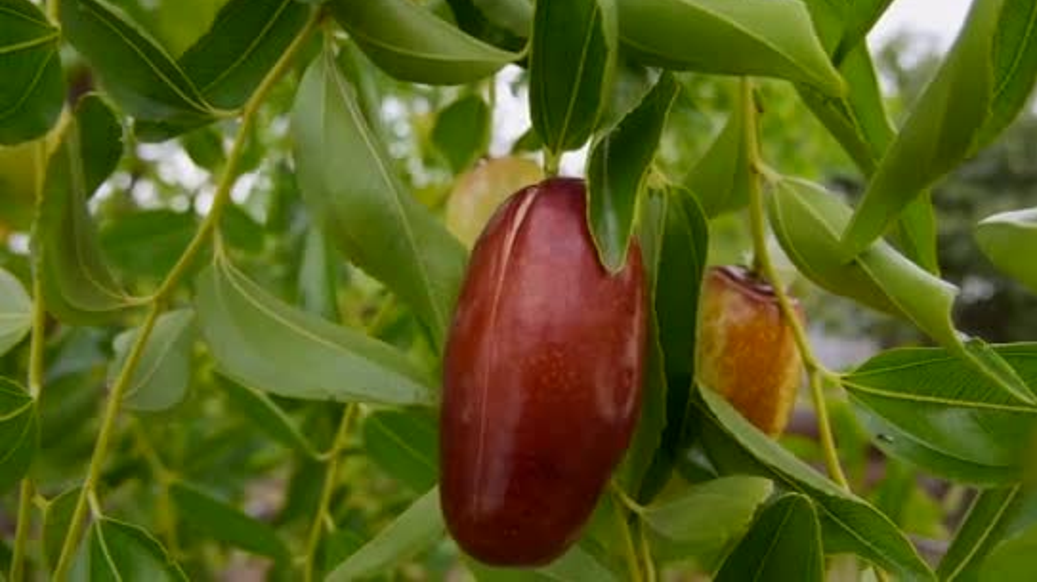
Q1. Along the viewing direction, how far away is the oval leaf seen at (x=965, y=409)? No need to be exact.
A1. 24 centimetres

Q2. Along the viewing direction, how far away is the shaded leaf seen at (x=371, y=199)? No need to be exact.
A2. 22 centimetres

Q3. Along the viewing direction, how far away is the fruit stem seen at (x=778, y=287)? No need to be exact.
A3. 25 centimetres

